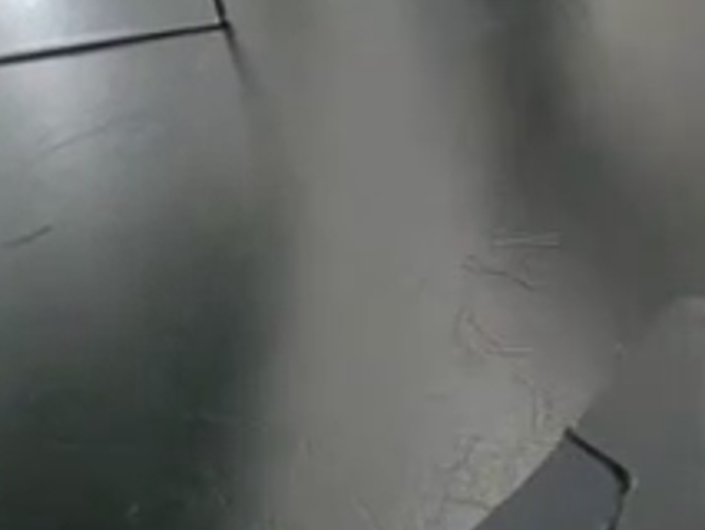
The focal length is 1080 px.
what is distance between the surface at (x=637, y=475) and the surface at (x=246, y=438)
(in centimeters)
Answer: 25.1cm.
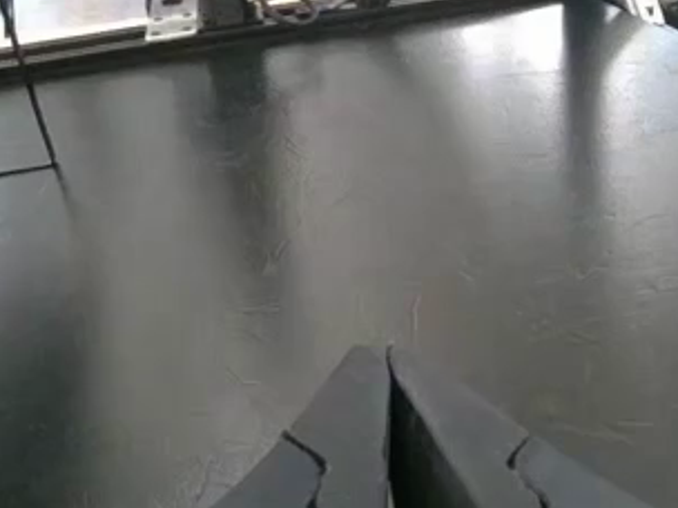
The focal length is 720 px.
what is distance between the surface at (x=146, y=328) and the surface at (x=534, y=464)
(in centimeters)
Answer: 30.2cm.
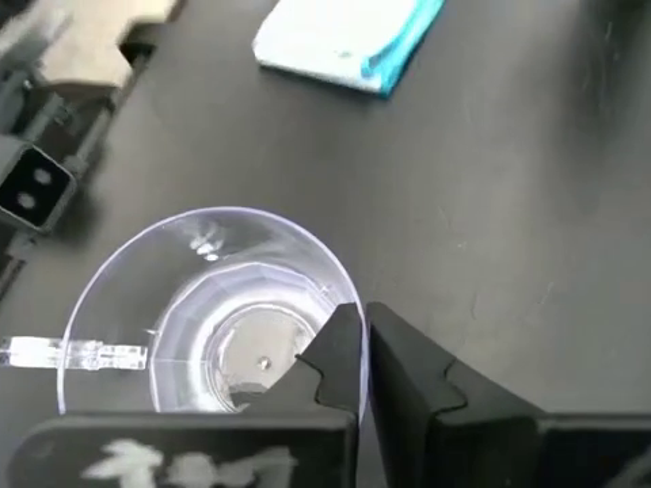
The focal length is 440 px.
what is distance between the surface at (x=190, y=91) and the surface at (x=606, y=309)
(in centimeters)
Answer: 29.1cm.
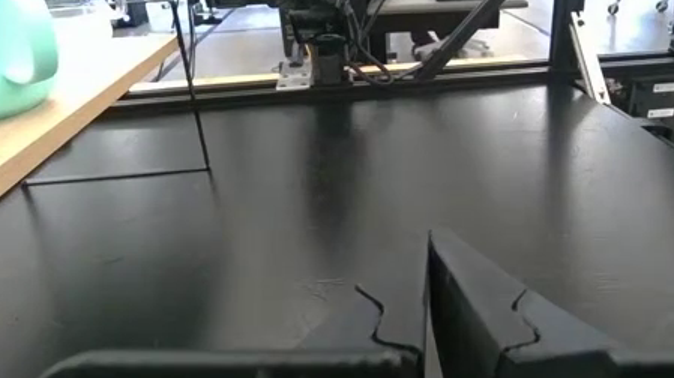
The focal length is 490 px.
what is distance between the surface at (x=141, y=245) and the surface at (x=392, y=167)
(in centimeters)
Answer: 25.2cm.
